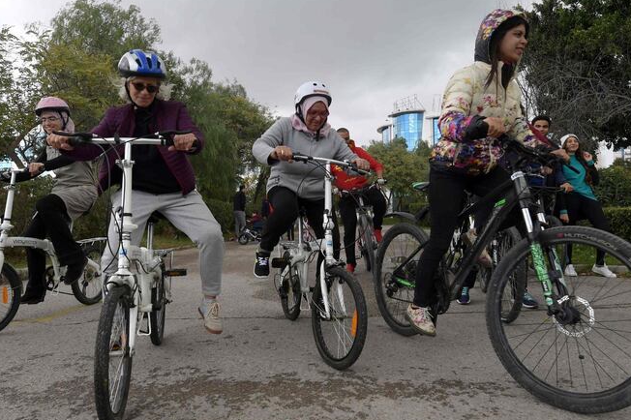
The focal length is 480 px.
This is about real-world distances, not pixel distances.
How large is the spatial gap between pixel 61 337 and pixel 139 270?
153 cm

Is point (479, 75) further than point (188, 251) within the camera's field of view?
No

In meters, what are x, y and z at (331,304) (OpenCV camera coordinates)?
(0.10, 0.58, 2.96)

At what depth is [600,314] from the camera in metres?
2.74

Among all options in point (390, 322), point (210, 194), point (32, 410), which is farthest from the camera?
point (210, 194)

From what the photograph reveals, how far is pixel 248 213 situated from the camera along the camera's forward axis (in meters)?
27.2

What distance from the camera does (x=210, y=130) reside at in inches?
869

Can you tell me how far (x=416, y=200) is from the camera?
51.3m

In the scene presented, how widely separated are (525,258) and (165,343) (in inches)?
99.1

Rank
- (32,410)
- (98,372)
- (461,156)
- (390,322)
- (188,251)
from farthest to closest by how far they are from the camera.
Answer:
1. (188,251)
2. (390,322)
3. (461,156)
4. (32,410)
5. (98,372)

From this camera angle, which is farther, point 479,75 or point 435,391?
point 479,75

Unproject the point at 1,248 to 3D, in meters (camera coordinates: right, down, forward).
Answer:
(-2.62, 0.32, 4.02)

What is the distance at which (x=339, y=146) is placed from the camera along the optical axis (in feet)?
13.3

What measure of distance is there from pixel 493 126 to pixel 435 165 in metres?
0.66

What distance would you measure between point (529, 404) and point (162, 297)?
7.65ft

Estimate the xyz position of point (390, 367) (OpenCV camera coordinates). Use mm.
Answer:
(447, 939, 2881)

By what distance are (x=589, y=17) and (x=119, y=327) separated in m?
20.7

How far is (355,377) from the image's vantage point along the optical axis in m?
2.71

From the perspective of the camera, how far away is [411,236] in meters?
3.73

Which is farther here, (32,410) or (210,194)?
(210,194)

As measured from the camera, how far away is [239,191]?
57.7 ft

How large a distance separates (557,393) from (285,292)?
92.8 inches

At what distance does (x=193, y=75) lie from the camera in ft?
81.6
